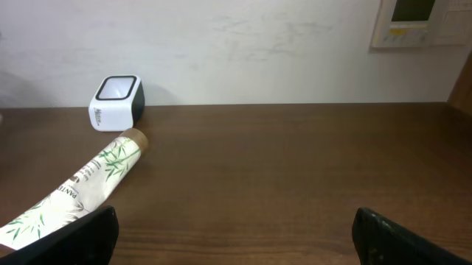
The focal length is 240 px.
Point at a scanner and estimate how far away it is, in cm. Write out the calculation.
Position in the image: (116, 101)
Endpoints: (90, 103), (144, 103)
Span in the image = 144 - 90 = 54 px
True span ~ 11.5 cm
Distance = focal length * true span / span in the image = 240 * 11.5 / 54 = 51.1 cm
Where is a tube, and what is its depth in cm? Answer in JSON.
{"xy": [74, 188], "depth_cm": 29.0}
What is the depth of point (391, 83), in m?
0.61
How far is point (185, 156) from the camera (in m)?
0.43
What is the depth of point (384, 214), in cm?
30.6
